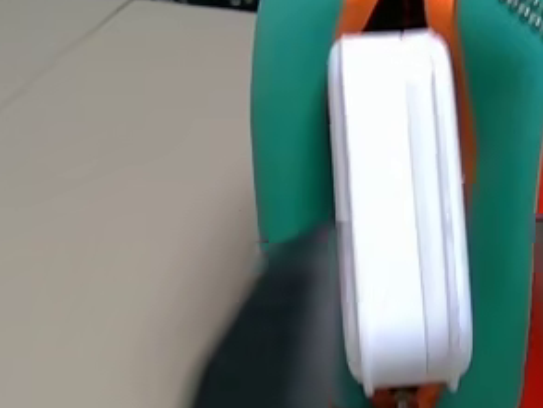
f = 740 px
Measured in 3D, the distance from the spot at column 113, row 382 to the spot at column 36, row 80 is 0.33 m.
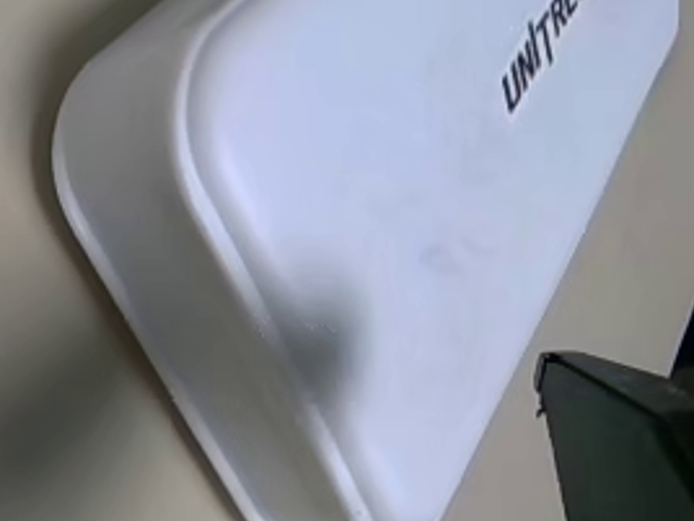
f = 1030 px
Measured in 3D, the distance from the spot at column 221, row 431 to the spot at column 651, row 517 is 0.07 m.
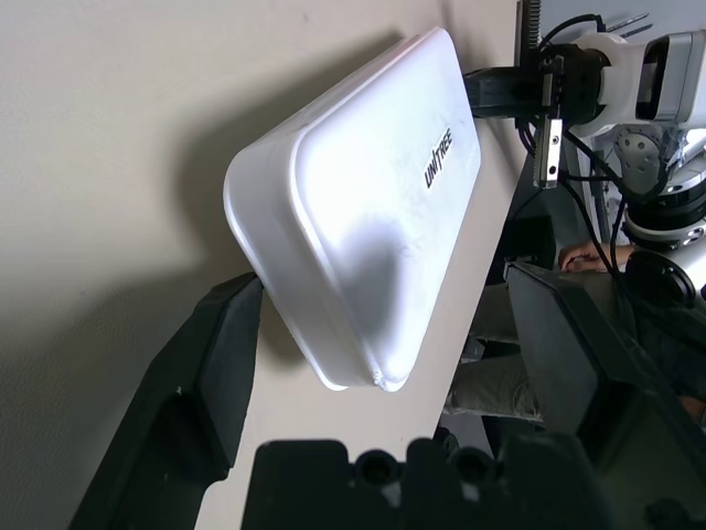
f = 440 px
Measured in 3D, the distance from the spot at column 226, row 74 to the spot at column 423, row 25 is 0.18 m.
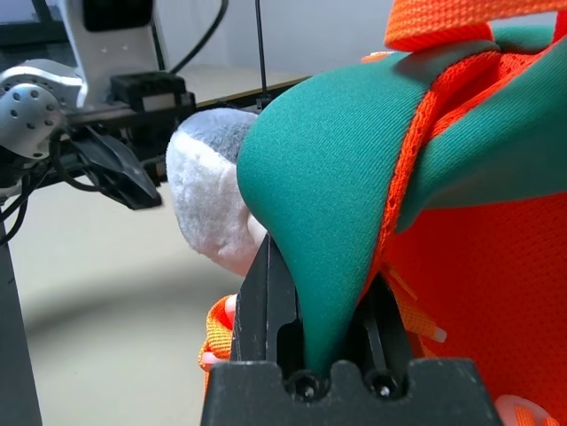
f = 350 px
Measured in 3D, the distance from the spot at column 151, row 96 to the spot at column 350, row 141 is 0.18 m.
